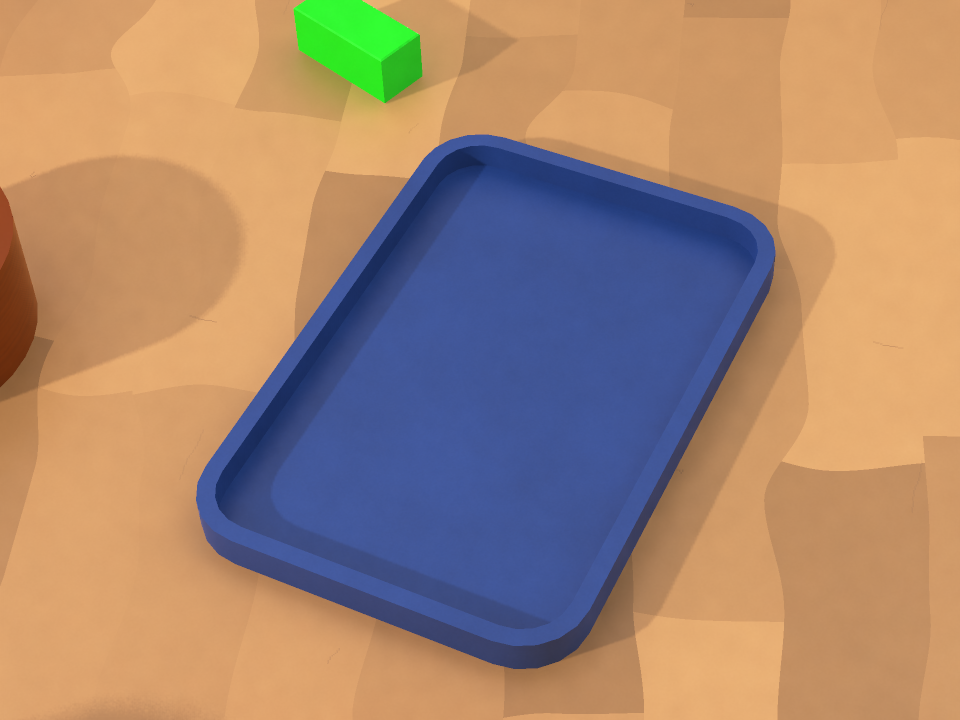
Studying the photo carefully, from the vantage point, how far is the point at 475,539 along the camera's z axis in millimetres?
737

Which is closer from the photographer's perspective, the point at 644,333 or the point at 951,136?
the point at 644,333

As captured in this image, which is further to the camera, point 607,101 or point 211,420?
point 607,101

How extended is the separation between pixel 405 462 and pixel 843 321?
18.0 centimetres

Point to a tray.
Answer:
[491,399]

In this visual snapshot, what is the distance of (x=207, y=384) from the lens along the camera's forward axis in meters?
0.793

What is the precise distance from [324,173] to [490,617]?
236mm

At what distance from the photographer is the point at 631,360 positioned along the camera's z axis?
78.9 cm

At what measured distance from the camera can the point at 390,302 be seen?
2.669 ft

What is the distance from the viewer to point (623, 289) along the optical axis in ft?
2.670

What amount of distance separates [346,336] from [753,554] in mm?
181

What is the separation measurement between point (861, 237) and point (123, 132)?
1.028 ft

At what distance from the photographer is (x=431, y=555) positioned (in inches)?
28.85

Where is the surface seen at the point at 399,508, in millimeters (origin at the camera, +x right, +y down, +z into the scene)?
(-29, 53, 747)

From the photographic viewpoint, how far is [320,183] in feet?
2.833

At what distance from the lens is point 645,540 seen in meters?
0.738

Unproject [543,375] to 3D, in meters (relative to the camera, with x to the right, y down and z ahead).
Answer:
(0.024, 0.006, 0.786)

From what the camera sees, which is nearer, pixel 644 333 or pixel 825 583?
pixel 825 583
